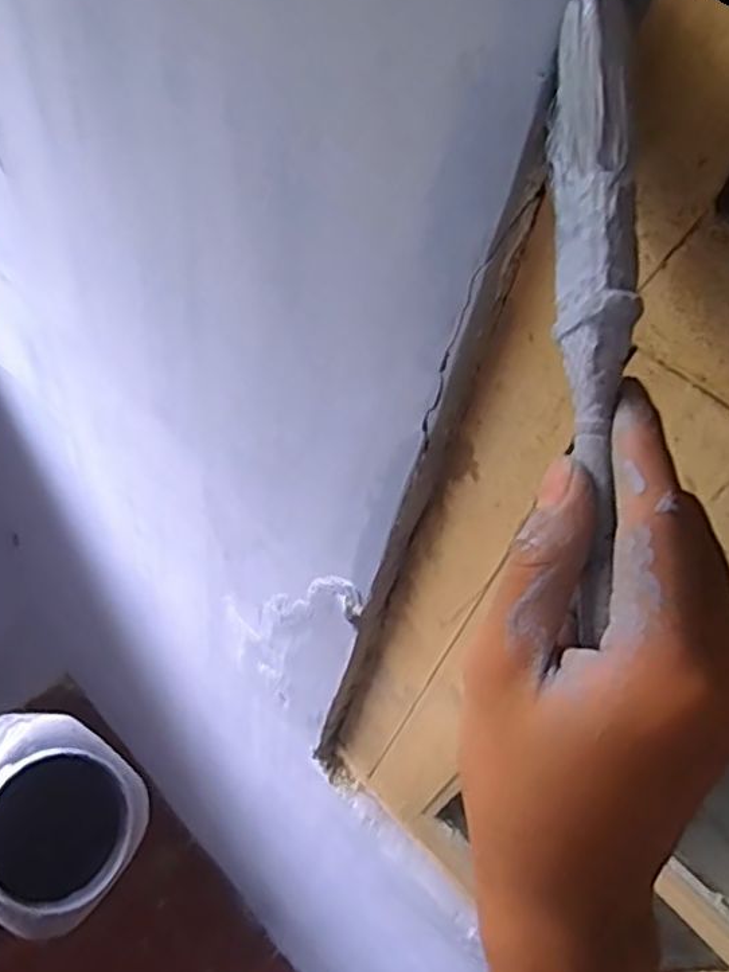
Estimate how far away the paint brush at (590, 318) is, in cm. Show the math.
Opposite edges: (586, 0), (602, 637)
Physical span parallel to the image plane ≈ 17.8 cm
Span in pixels = √((602 − 586)² + (637 − 0)²) = 637 px
Focal length ≈ 770 px
Distance from the camera = focal length × physical span / span in pixels = 770 × 17.8 / 637 = 21.5 cm
